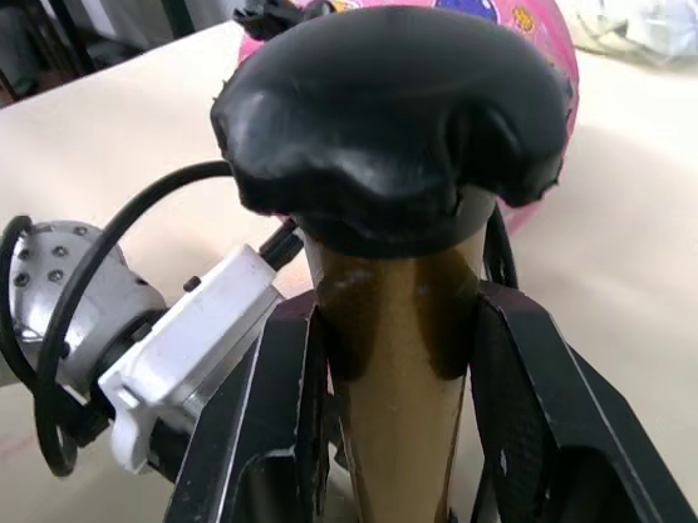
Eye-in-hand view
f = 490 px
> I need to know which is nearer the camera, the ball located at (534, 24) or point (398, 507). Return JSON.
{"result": "point (398, 507)"}
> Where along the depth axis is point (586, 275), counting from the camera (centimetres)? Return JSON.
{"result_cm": 25.2}
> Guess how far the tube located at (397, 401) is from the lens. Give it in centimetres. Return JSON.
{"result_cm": 9.0}
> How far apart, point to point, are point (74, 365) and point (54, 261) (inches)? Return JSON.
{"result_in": 2.0}
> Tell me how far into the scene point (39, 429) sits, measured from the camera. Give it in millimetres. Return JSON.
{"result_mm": 157}
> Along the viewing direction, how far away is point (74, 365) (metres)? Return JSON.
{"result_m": 0.166}
